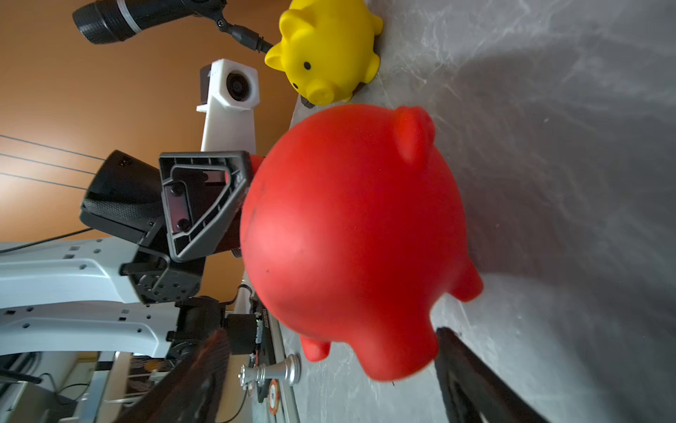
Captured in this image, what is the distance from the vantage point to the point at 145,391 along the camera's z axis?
0.615 metres

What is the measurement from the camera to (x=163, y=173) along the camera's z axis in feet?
0.474

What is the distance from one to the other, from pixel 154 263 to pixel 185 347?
17.6cm

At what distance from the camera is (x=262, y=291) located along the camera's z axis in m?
0.088

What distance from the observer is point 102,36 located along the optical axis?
1.092 ft

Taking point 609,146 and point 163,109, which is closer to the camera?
point 609,146

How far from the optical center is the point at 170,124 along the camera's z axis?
553mm

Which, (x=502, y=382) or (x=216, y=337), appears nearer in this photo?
(x=502, y=382)

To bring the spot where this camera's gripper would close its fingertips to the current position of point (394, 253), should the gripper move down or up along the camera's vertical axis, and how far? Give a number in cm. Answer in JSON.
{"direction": "up", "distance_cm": 3.7}

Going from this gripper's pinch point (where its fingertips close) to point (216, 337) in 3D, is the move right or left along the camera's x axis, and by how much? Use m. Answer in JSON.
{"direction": "left", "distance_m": 0.043}

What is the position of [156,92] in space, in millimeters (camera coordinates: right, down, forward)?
(-381, -233, 519)

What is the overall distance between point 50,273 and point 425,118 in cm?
35.5

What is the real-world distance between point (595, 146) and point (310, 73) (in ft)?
0.732

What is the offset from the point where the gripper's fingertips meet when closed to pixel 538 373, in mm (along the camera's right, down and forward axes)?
(87, 15, 5)

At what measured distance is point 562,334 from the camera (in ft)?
0.315

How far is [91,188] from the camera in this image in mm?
191

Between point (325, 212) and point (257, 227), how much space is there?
0.089 ft

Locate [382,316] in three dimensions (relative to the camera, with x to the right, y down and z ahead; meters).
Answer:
(0.016, 0.032, 0.075)

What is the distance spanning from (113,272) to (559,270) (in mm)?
351

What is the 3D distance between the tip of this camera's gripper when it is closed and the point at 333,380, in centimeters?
16.7

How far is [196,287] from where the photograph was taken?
0.268m

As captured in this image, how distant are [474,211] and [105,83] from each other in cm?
69.3

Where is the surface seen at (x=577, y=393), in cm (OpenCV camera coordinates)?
(9.3, 6.6, 8.9)

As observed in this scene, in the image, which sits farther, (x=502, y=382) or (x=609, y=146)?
(x=609, y=146)

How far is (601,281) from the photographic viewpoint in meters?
0.089

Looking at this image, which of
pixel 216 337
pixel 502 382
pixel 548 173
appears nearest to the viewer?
pixel 502 382

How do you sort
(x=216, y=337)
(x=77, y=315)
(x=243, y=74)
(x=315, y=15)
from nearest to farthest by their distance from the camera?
(x=216, y=337)
(x=243, y=74)
(x=315, y=15)
(x=77, y=315)
